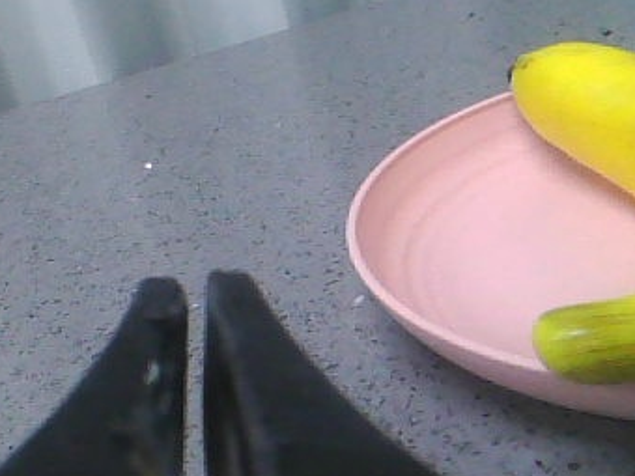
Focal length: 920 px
To center on the pink plate at x=469, y=252, the arm must translate right.
